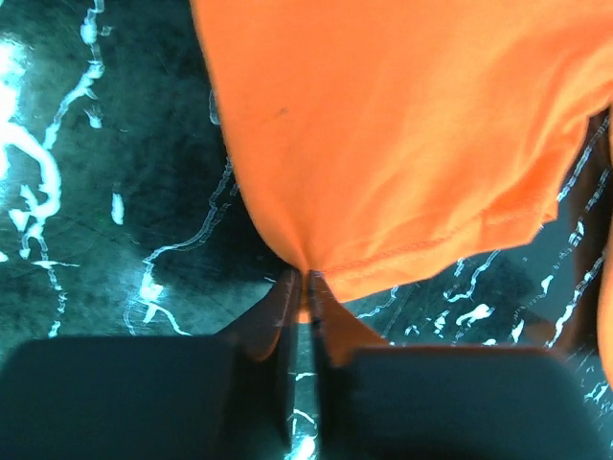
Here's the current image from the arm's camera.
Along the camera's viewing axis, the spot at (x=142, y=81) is 107 millimeters out.
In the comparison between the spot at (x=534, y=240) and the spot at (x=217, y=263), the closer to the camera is the spot at (x=217, y=263).
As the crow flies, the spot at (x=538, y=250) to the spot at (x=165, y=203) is 190 millimeters.
